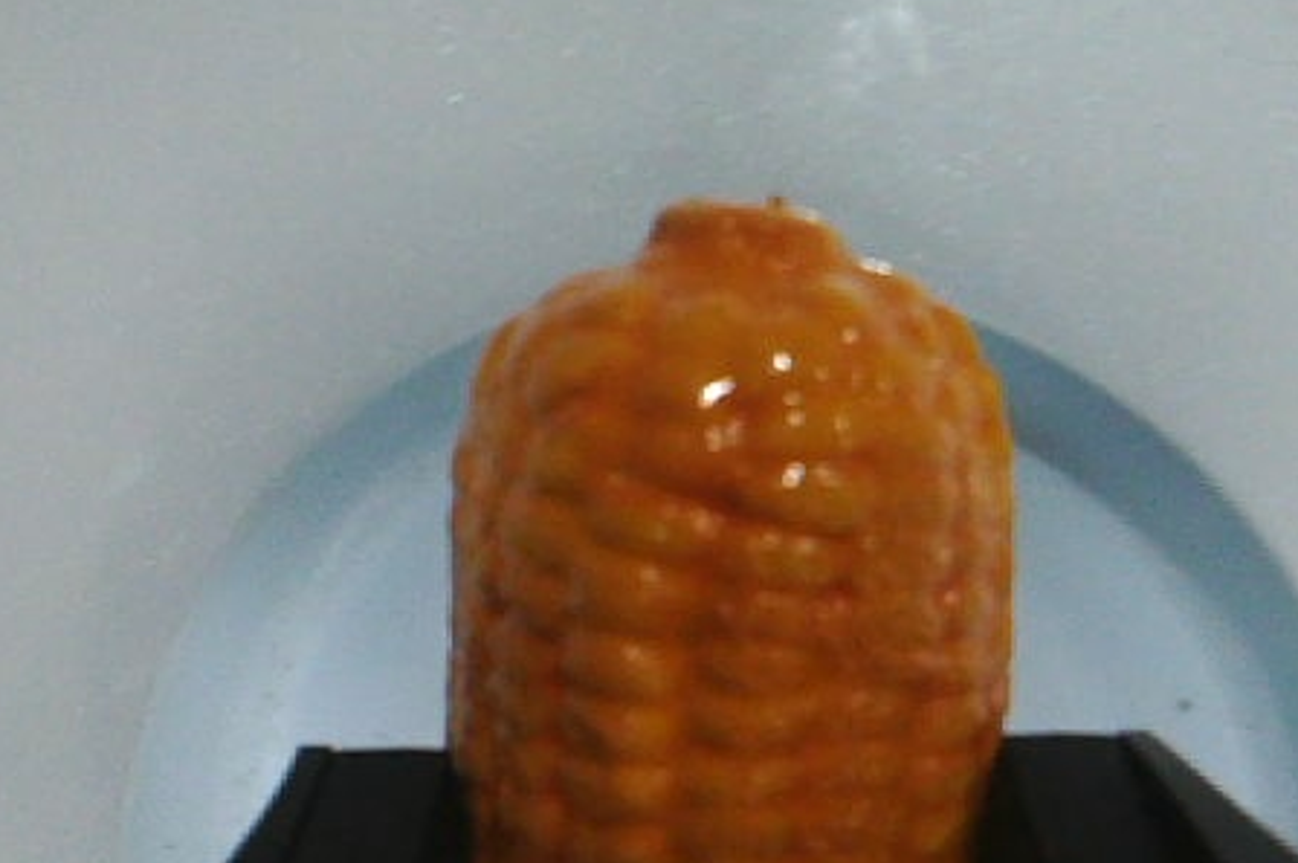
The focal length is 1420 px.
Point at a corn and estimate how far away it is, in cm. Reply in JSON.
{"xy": [728, 670], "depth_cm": 10.0}
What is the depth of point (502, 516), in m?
0.11
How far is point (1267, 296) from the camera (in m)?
0.23
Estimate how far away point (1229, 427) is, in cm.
22.8
